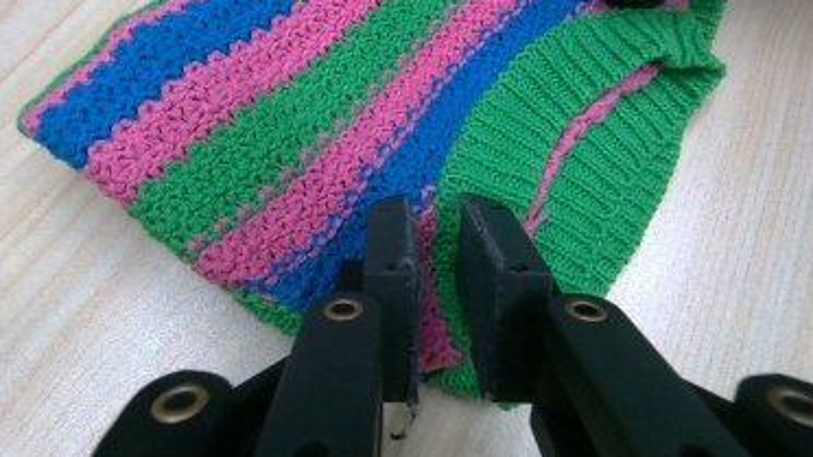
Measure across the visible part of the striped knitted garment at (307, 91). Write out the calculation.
Physical size ≈ 13.4 cm
Opposite edges: (116, 24), (651, 214)
Size in pixels = √((651 - 116)² + (214 - 24)²) = 568 px
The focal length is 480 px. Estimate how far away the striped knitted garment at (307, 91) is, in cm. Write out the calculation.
Distance from the camera = focal length · physical size / size in pixels = 480 · 13.4 / 568 = 11.3 cm
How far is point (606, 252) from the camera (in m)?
0.118
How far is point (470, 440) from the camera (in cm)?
10.6
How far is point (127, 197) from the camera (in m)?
0.086
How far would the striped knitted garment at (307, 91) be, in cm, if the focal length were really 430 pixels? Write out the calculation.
Distance from the camera = focal length · physical size / size in pixels = 430 · 13.4 / 568 = 10.1 cm
